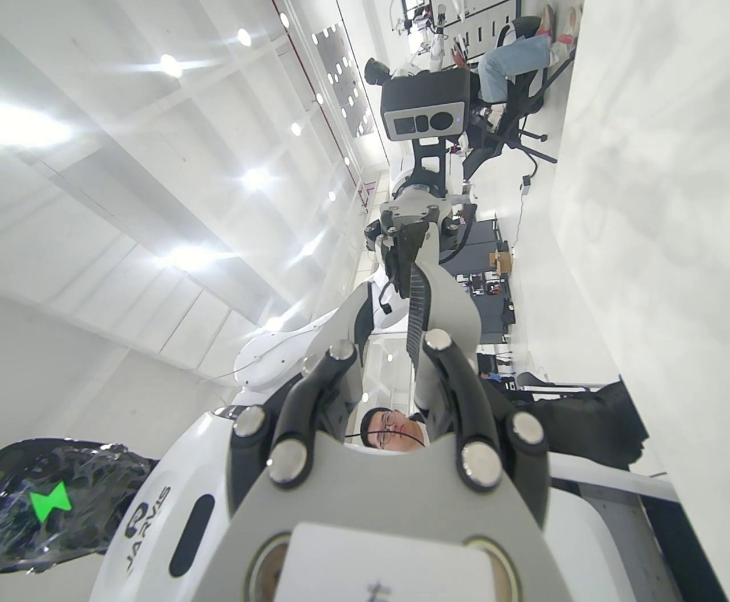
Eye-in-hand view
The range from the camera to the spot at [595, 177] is 25.5 cm.
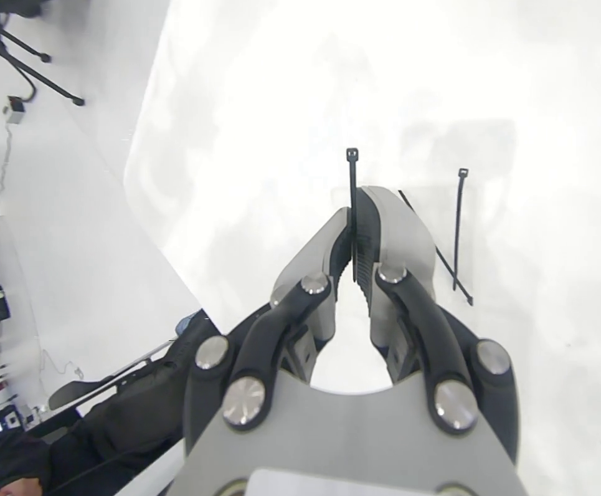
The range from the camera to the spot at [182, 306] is 187.3 cm.
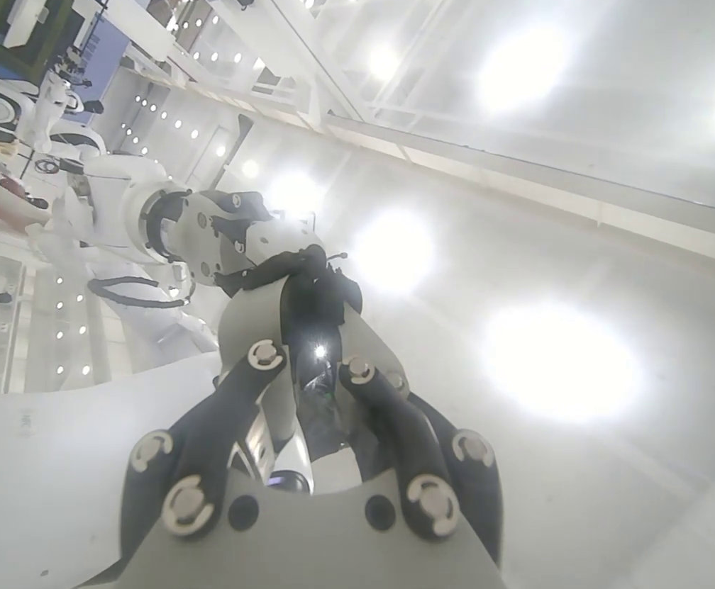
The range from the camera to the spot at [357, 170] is 377.8 cm.
